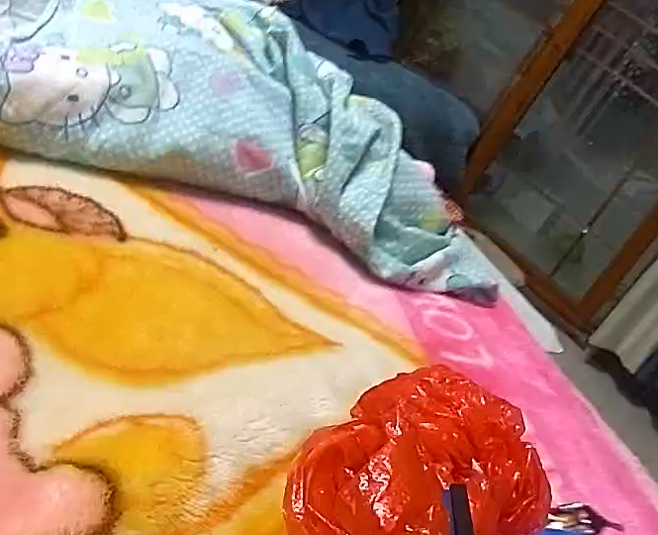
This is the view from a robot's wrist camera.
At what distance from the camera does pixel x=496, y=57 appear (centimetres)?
245.9 cm
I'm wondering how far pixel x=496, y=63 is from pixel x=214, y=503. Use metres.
2.562 m
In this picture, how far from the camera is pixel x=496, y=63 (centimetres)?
246.1 cm
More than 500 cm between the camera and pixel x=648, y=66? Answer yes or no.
No
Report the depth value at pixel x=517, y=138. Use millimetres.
2489 mm
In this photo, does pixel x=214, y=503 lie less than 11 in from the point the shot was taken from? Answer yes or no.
Yes
